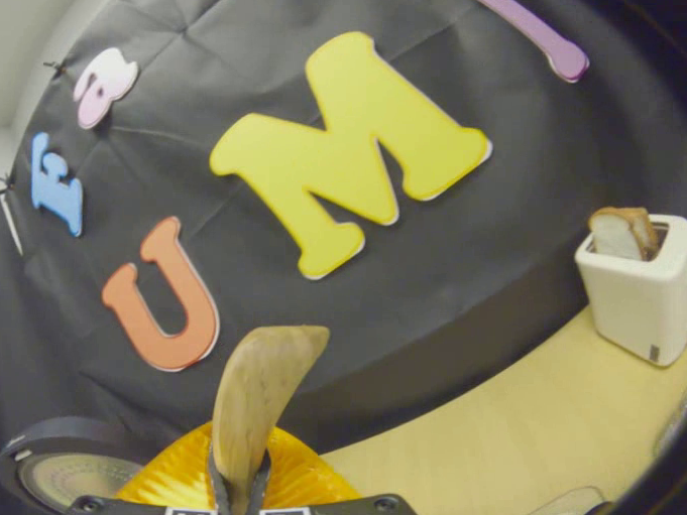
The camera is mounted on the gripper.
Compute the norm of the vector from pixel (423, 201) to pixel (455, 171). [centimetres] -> 7.2 centimetres
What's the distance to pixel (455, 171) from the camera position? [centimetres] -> 43.7 centimetres
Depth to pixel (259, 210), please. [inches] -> 20.2 inches
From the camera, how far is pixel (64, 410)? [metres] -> 0.542 metres
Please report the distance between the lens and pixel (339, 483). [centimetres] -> 8.3 centimetres
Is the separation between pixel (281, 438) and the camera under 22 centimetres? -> Yes
